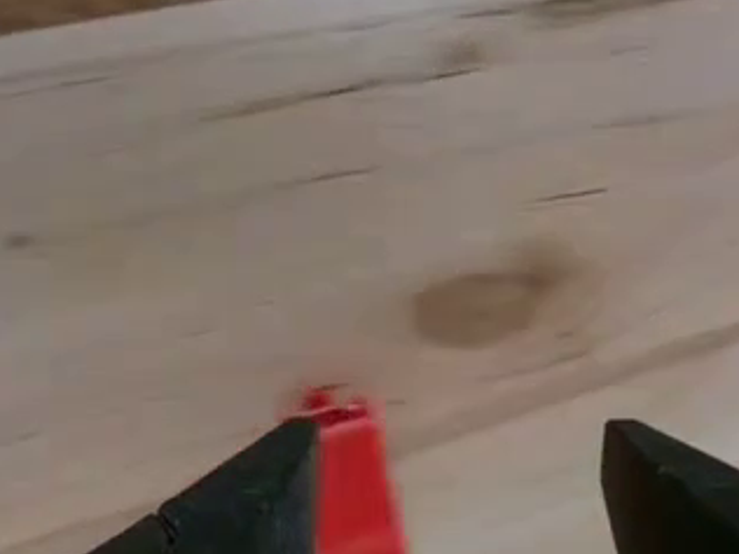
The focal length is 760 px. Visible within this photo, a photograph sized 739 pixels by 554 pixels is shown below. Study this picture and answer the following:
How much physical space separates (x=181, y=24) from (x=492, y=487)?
4.77 inches

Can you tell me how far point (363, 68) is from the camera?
0.432 feet

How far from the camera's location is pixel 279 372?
14.8cm

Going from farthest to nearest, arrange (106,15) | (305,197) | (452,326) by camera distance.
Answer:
1. (452,326)
2. (305,197)
3. (106,15)

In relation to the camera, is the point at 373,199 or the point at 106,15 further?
the point at 373,199

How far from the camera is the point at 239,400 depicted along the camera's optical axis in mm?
148

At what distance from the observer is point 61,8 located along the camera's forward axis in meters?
0.115

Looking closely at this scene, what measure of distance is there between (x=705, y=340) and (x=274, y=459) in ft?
0.438

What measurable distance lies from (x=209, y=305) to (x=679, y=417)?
0.407ft

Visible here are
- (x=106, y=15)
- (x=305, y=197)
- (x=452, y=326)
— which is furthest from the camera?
(x=452, y=326)

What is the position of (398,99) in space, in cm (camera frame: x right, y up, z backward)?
(0.5, 3.1, -13.6)

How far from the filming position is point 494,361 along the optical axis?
0.164 metres

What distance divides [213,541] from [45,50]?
83mm

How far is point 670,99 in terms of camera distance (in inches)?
6.03

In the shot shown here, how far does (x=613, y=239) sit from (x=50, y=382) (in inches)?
4.55

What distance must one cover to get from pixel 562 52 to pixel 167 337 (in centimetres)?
9.0

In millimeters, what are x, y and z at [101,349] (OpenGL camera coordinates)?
(-48, -13, -135)

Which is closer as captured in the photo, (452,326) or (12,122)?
(12,122)

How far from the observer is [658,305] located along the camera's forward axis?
173mm

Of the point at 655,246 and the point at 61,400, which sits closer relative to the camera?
the point at 61,400

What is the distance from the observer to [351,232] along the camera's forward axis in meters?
0.142

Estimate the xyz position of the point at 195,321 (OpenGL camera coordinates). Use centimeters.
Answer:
(-3.2, -0.8, -13.9)

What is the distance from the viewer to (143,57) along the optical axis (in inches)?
4.74
